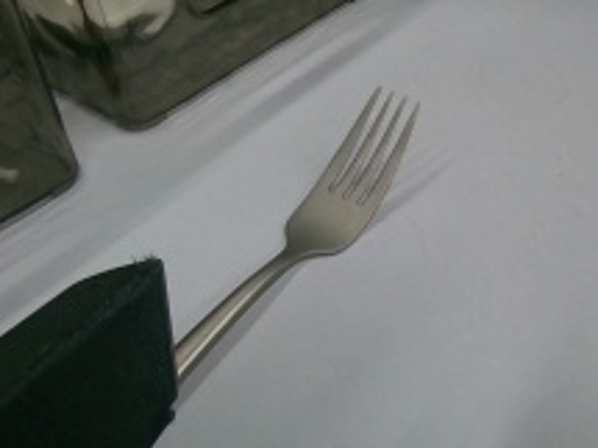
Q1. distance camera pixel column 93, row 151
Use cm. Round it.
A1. Its depth is about 23 centimetres.

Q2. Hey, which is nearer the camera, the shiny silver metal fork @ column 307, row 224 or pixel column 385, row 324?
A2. pixel column 385, row 324

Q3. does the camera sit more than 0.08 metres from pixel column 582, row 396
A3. yes

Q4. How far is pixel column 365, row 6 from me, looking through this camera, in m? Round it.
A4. It's 0.30 metres away.

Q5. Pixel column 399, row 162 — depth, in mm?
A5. About 222 millimetres from the camera.

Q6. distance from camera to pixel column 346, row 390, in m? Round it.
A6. 0.16 metres or so.

